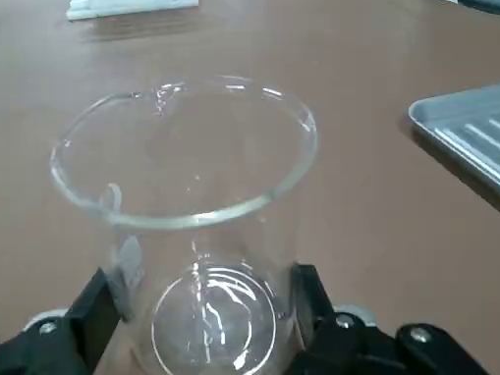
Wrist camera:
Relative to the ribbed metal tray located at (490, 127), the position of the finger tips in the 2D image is lower.
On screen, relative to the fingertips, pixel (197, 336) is lower.
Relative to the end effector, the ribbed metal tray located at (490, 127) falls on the right.
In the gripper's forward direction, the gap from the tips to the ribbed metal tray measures 129 mm.
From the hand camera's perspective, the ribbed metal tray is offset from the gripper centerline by 50 mm up.
